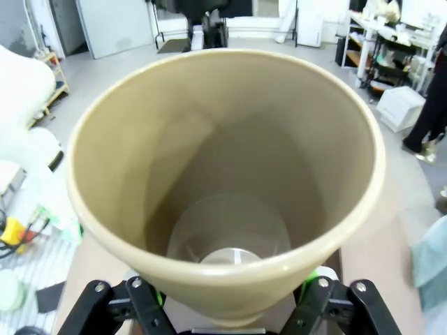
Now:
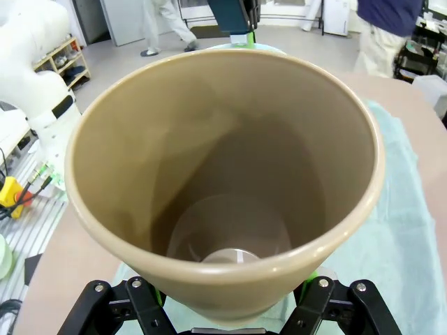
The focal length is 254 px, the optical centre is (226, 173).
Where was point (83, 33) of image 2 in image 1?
[61, 45]
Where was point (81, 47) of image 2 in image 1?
[59, 59]
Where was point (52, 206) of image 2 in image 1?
[52, 243]
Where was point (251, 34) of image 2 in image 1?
hidden
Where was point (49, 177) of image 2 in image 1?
[48, 218]
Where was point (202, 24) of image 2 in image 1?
[178, 37]
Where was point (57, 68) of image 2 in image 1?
hidden
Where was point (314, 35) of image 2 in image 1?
[288, 47]
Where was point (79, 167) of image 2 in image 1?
on the gripper
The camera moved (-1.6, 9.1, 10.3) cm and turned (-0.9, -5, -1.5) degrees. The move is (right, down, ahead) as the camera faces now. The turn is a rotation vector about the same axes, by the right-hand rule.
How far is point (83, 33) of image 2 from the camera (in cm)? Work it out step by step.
In image 1: (61, 45)
Lens distortion: too large to triangulate
Depth by eye ≈ 376.0 cm
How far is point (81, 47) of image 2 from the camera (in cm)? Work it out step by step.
In image 1: (59, 59)
Lens distortion: too large to triangulate
Depth by eye ≈ 391.9 cm
